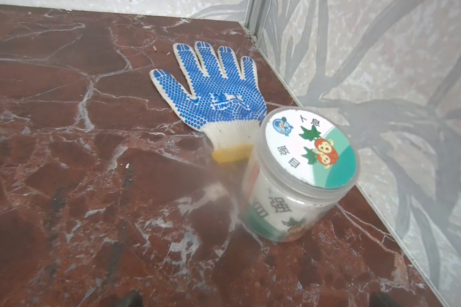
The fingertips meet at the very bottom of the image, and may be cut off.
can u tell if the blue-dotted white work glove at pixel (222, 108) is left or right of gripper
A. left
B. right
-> A
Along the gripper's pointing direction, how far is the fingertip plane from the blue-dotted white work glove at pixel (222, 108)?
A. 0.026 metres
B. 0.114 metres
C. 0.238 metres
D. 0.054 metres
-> C
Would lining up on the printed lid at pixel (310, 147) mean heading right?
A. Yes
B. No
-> A
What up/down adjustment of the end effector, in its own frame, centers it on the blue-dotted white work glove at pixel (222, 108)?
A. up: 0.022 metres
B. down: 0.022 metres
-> A
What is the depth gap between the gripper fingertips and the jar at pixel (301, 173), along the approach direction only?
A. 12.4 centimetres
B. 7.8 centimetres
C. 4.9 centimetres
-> B
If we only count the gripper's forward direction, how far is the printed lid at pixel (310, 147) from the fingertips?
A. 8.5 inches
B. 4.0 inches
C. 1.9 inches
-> B
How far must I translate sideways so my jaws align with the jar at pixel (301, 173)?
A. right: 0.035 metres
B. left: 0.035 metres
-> A
